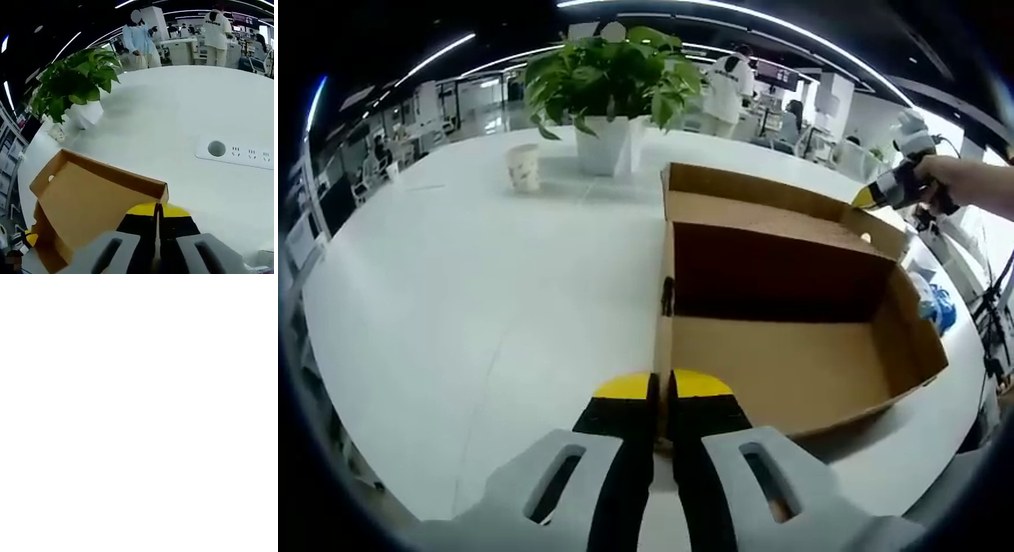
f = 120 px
(1) whats closer to the camera the lid at pixel [84, 200] or pixel [142, 132]
Solution: the lid at pixel [84, 200]
(2) I want to know how far the white power strip at pixel [250, 154] is from the camera. No need to be exact.
Solution: 171 mm
(3) In terms of depth, which comes first from the camera: pixel [247, 142] or pixel [146, 84]?
Solution: pixel [247, 142]
